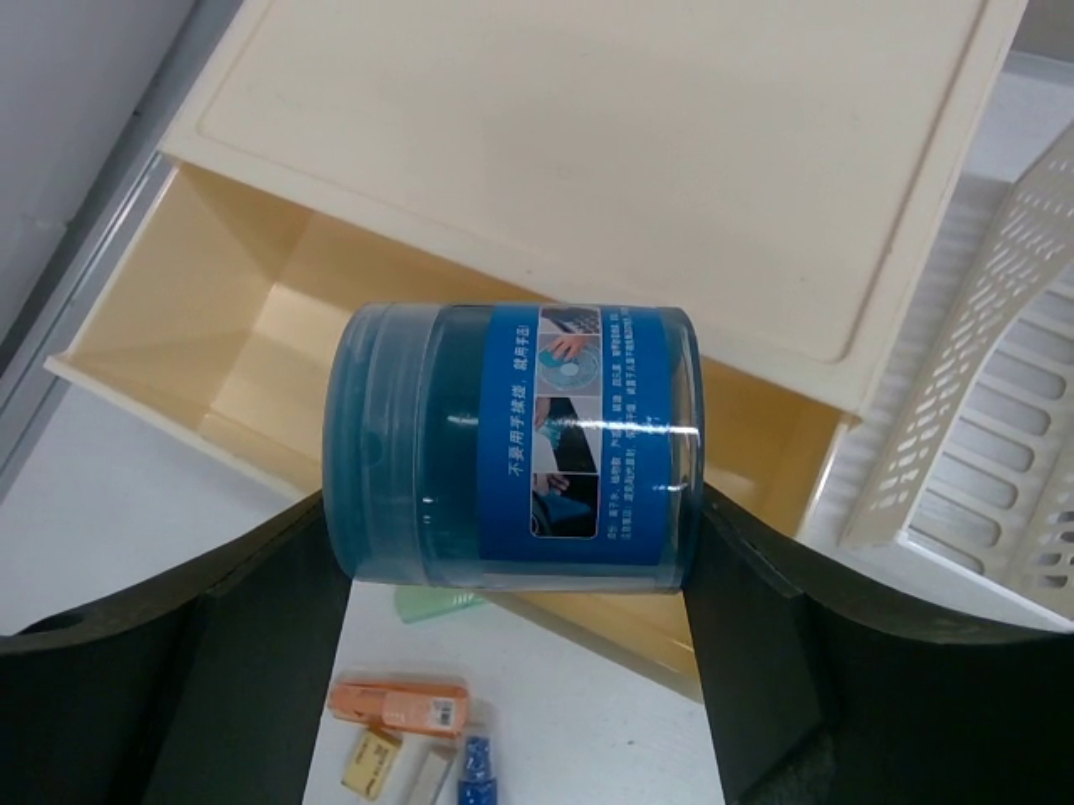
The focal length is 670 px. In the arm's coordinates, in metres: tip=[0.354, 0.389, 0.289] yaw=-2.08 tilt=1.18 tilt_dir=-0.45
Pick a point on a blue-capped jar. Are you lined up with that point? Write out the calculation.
Blue-capped jar: pixel (512, 445)
Going straight down, the gripper lands at: (517, 492)
Gap right in the picture ≈ 0.006 m
Gap up in the picture ≈ 0.001 m
Picture right, in the arm's axes = (cos(yaw), sin(yaw)) = (cos(-2.08), sin(-2.08)) = (-0.487, -0.873)
Picture up, in the arm's axes = (-sin(yaw), cos(yaw)) = (0.873, -0.487)
Move = gap right · picture right + gap up · picture up = 0.006 · (-0.487, -0.873) + 0.001 · (0.873, -0.487) = (-0.002, -0.006) m
Target = tip + move = (0.354, 0.389) + (-0.002, -0.006) = (0.352, 0.383) m
Length of the move = √((-0.002)² + (-0.006)²) = 0.006 m
Lined up (within 0.02 m)? 0.006 < 0.02, so yes
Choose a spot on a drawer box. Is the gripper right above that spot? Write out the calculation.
Drawer box: pixel (210, 334)
Going straight down, the gripper lands at: (517, 492)
Gap right in the picture ≈ -0.134 m
Gap up in the picture ≈ 0.078 m
Picture right, in the arm's axes = (cos(yaw), sin(yaw)) = (cos(-2.08), sin(-2.08)) = (-0.487, -0.873)
Picture up, in the arm's axes = (-sin(yaw), cos(yaw)) = (0.873, -0.487)
Move = gap right · picture right + gap up · picture up = -0.134 · (-0.487, -0.873) + 0.078 · (0.873, -0.487) = (0.133, 0.079) m
Target = tip + move = (0.354, 0.389) + (0.133, 0.079) = (0.487, 0.468) m
Length of the move = √(0.133² + 0.079²) = 0.155 m
Lined up (within 0.02 m)? 0.155 ≥ 0.02, so no
